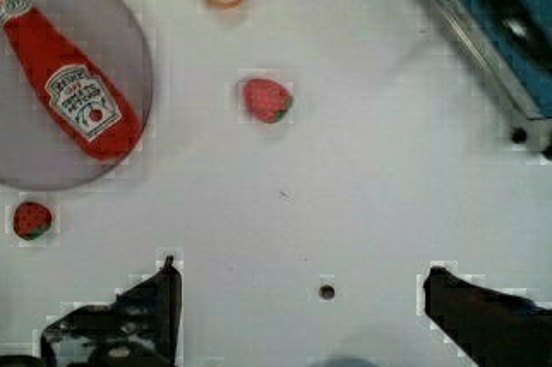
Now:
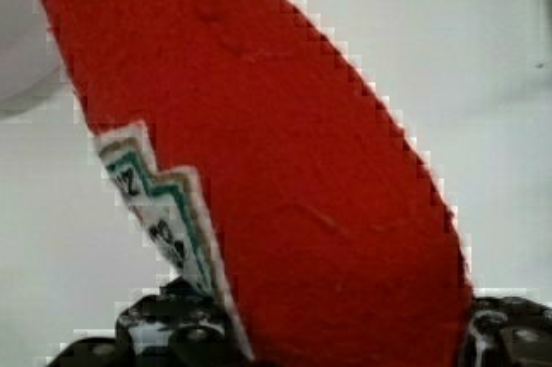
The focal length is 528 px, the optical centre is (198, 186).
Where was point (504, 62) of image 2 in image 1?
[310, 76]
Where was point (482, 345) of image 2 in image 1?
on the gripper
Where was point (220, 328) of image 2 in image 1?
on the gripper
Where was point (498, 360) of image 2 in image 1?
on the gripper
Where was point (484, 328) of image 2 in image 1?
on the gripper
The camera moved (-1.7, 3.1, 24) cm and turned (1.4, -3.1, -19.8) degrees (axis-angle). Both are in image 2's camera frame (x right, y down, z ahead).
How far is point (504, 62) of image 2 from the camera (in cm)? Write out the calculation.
Match in image 1: (310, 76)
Lens distortion: small
Corrected for the turn = (310, 76) rotated by (-1.4, 3.1, 19.8) degrees = (368, 137)
Parallax in x = 368 − 504 = -136 px
Pixels from centre = 368 − 198 = 170 px
Depth = (focal length × move right − pixels from centre × move ahead) ÷ parallax = (528 × (-1.7) − 170 × 24) ÷ (-136) = (-897.6 − 4080) ÷ (-136) = -4977.6 ÷ (-136) = 36.6 cm
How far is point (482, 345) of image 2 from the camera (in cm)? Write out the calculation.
Match in image 1: it moves with the camera, so can't triangulate
Depth by eye ≈ 11.5 cm
